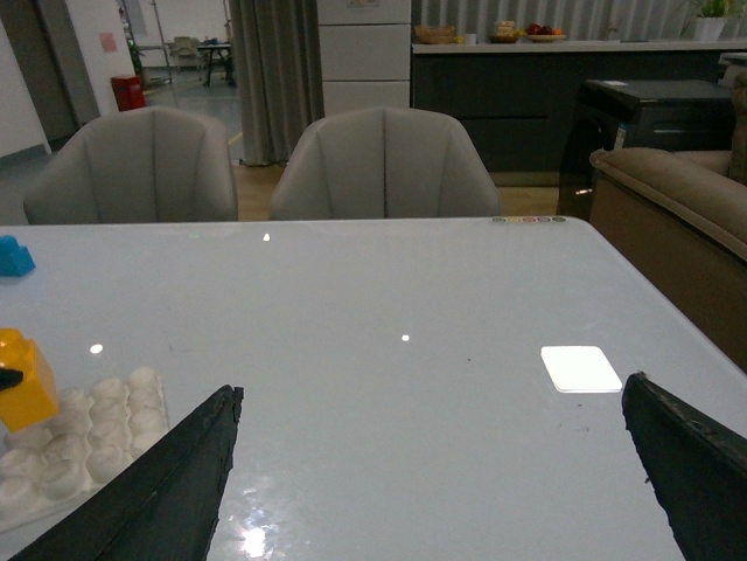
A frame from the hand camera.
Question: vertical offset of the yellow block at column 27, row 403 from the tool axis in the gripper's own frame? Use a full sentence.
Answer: The up/down offset of the yellow block at column 27, row 403 from the tool axis, in the end effector's frame, is 6.9 inches down.

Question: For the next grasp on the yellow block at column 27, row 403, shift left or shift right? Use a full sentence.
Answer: In this image, the yellow block at column 27, row 403 sits on the gripper's left.

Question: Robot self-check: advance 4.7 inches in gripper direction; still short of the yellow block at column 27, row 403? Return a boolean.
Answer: True

